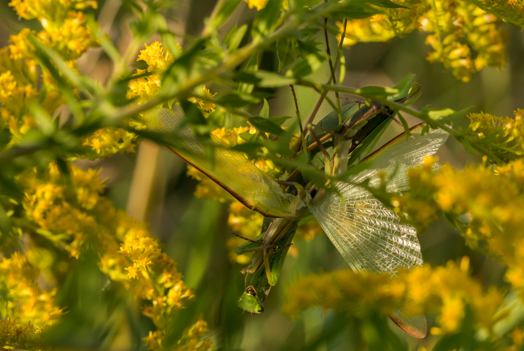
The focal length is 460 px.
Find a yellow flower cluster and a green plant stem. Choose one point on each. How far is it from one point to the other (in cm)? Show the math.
Yellow flower cluster: at (401, 294), depth ≈ 11.8 cm
Green plant stem: at (416, 114), depth ≈ 12.3 cm
Difference across the image ≈ 4.7 cm
Depth difference = 12.3 − 11.8 = 0.5 cm
Straight-line distance = √(difference across the image² + depth difference²) = √(4.7² + 0.5²) = 4.7 cm
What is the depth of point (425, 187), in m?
0.123
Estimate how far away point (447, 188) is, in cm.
11.7
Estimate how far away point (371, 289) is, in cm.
11.9
